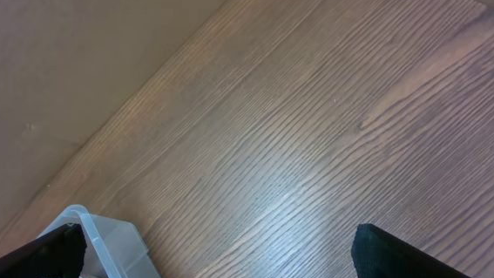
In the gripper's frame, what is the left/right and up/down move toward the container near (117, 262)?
left 0.134 meters / down 0.244 meters
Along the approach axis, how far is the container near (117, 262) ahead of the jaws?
0.205 meters
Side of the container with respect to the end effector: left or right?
left
